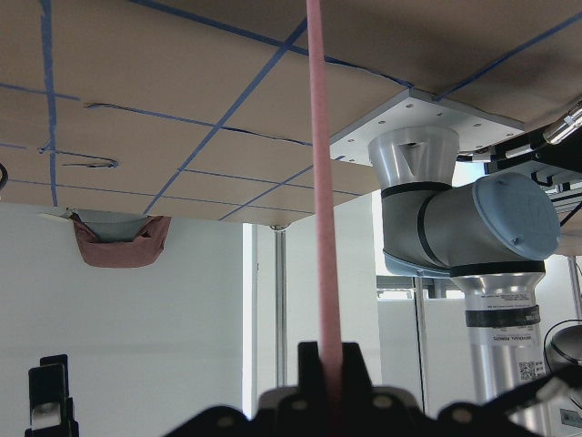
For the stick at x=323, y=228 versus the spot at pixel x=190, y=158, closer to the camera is the stick at x=323, y=228.
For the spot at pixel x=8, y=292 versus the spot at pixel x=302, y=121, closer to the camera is the spot at pixel x=302, y=121.
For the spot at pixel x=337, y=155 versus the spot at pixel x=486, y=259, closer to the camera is the spot at pixel x=486, y=259.
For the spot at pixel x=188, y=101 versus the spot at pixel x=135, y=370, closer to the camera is the spot at pixel x=188, y=101.
